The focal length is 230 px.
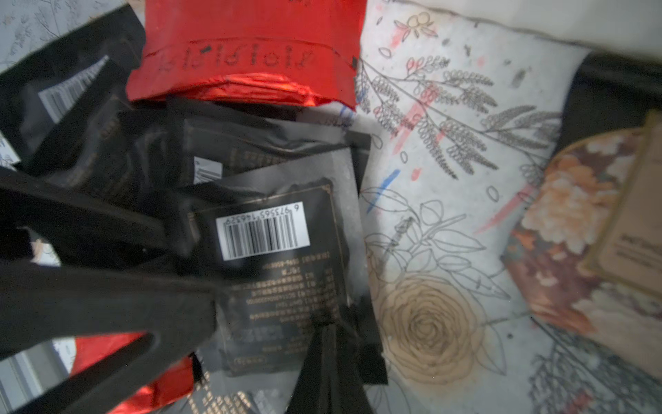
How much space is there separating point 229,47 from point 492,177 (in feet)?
0.37

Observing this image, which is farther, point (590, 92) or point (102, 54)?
point (102, 54)

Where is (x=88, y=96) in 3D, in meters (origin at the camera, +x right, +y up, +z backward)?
(-0.112, 0.048, -0.108)

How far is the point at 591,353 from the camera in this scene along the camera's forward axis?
7.4 cm

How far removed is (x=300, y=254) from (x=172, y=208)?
53 millimetres

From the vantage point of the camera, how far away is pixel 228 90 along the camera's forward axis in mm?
96

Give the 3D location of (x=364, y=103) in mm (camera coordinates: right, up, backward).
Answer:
(16, 43, -104)

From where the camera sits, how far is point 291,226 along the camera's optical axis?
8.7 cm

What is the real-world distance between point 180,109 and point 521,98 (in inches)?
5.39

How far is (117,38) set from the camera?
0.11 meters

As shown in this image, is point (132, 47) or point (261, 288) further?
point (132, 47)

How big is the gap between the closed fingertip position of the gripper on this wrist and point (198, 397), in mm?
82

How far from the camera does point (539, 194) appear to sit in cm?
7.8

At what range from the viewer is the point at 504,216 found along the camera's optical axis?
8.4cm

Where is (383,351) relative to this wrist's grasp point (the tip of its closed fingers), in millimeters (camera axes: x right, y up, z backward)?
(22, -4, 1)

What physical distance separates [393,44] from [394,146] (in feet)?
0.14

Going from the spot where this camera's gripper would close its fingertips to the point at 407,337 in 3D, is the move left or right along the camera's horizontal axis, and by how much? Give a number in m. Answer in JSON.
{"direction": "right", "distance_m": 0.031}

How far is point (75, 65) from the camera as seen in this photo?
10.9cm

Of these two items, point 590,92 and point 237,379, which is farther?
point 237,379

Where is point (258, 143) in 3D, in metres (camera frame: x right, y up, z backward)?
(-0.029, 0.024, -0.096)

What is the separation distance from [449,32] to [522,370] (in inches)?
4.75

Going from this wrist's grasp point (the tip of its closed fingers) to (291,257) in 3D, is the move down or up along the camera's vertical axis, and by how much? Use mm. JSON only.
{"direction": "up", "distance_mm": 33}

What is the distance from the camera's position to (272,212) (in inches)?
3.44

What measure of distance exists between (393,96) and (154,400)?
161 mm

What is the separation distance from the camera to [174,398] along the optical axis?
103 millimetres
